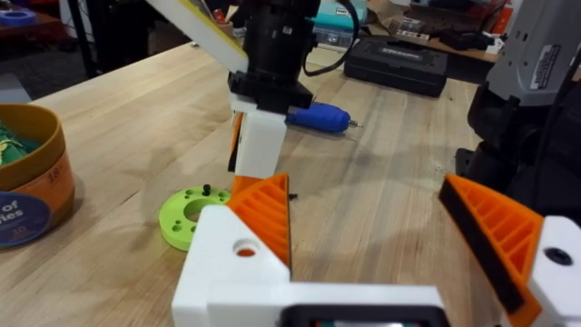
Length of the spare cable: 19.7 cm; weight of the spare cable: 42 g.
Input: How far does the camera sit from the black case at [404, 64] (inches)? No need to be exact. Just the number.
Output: 32
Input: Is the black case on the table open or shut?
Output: The black case is shut.
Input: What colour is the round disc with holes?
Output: The disc is lime green.
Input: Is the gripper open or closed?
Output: It's open.
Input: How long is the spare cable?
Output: The spare cable is 19.7 cm long.
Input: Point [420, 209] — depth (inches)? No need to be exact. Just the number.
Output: 18
